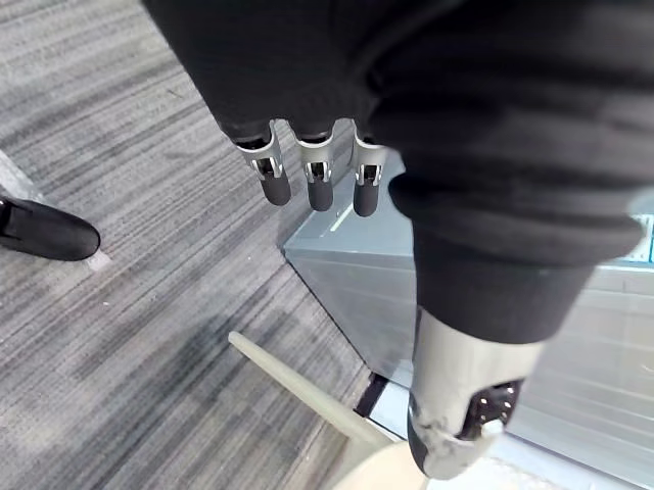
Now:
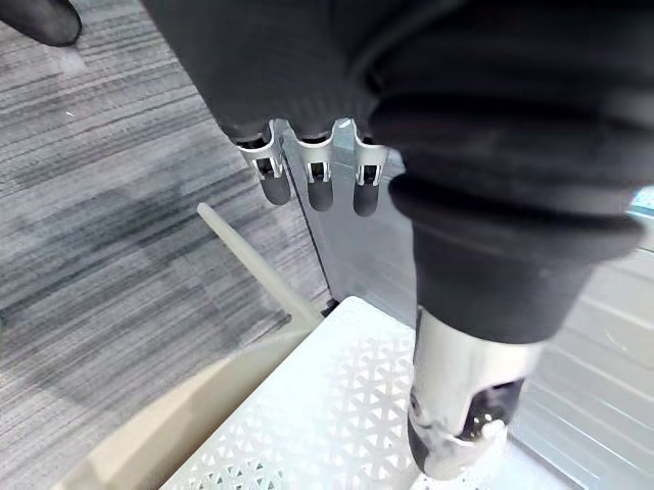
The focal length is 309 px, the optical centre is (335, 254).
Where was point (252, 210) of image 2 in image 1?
[275, 320]
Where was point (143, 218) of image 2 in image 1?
[185, 367]
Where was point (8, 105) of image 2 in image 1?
[55, 317]
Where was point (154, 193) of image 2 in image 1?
[190, 340]
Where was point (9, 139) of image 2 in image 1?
[61, 344]
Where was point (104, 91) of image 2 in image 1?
[131, 274]
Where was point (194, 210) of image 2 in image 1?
[226, 341]
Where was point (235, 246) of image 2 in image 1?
[276, 372]
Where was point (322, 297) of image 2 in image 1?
[362, 374]
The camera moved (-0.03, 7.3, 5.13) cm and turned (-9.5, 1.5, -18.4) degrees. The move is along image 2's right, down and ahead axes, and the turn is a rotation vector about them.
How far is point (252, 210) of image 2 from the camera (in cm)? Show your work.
Same point in image 1: (275, 320)
Lens distortion: small
Without the rotation = (275, 320) rotated by (9.5, -1.5, 18.4) degrees = (258, 246)
Shift in y = 246 - 210 = 36 px
Pixels from centre = 246 - 254 = -8 px
Depth = (focal length * move down - pixels from centre * move ahead) / shift = (309 * 7.3 - (-8) * 5.13) / 36 = (2255.7 - (-41.04)) / 36 = 2296.74 / 36 = 63.8 cm
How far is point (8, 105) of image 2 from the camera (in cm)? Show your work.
Same point in image 1: (55, 317)
Lens distortion: small
Without the rotation = (55, 317) rotated by (9.5, -1.5, 18.4) degrees = (41, 172)
Shift in y = 172 - 105 = 67 px
Pixels from centre = 172 - 254 = -82 px
Depth = (focal length * move down - pixels from centre * move ahead) / shift = (309 * 7.3 - (-82) * 5.13) / 67 = (2255.7 - (-420.66)) / 67 = 2676.36 / 67 = 39.9 cm
